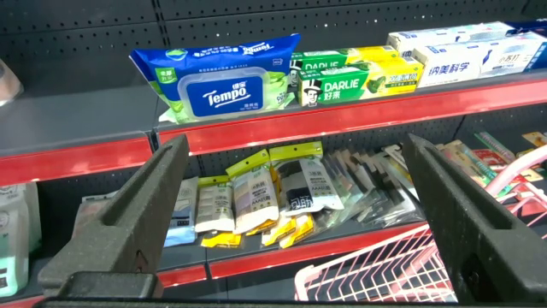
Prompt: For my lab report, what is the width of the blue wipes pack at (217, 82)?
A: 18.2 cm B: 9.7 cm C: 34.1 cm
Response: B

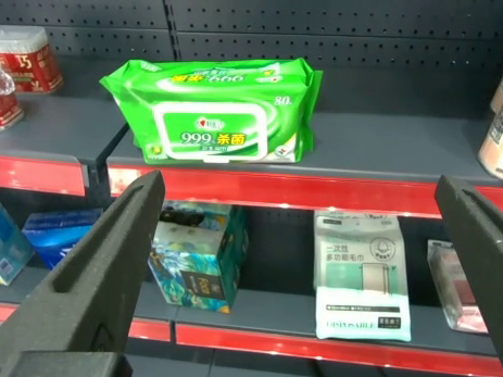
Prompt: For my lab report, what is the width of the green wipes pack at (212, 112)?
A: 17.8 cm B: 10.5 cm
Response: B

